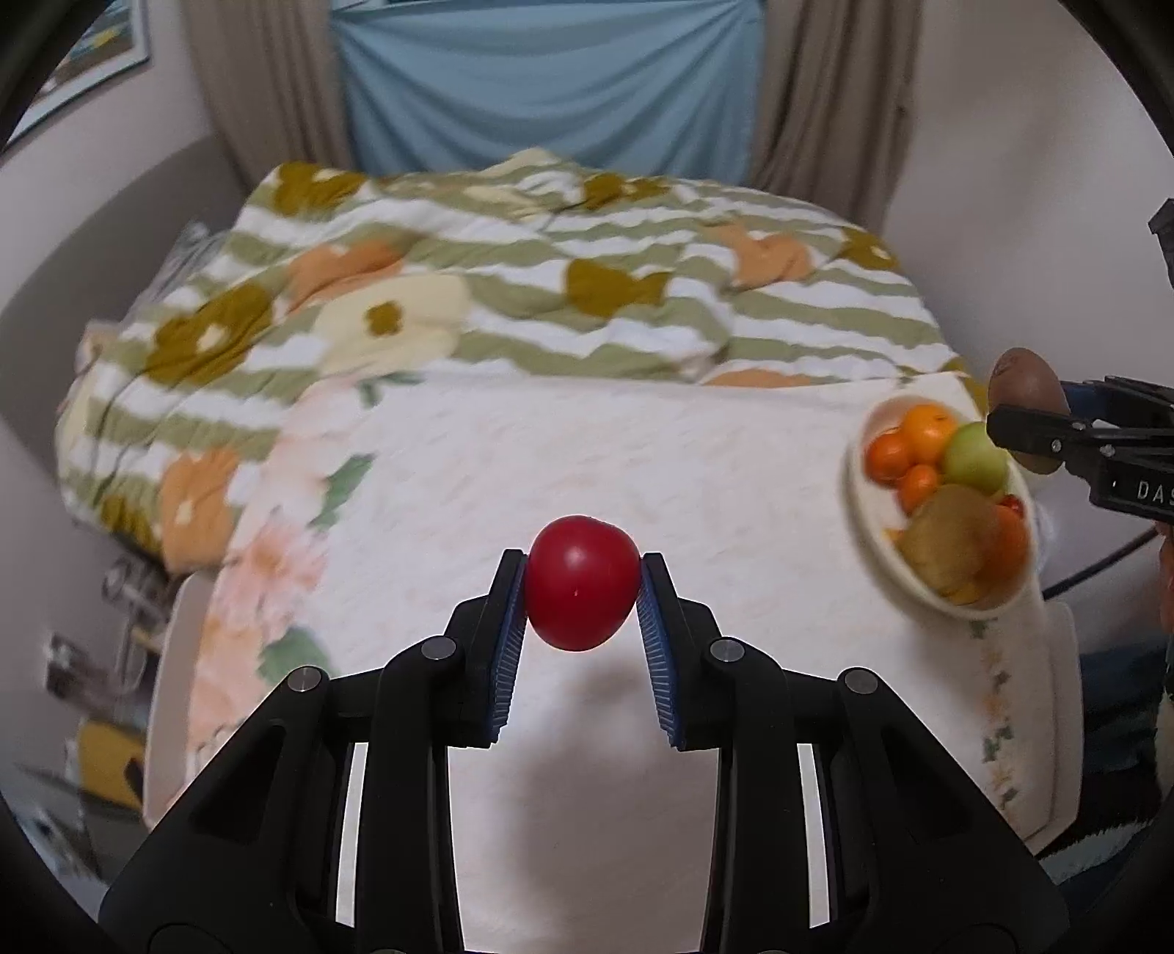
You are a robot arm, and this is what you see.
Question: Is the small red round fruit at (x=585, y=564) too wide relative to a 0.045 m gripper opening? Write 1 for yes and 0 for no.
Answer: 0

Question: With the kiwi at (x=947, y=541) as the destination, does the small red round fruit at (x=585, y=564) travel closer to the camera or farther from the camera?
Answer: farther

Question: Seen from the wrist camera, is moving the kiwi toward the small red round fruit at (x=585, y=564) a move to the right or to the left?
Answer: left

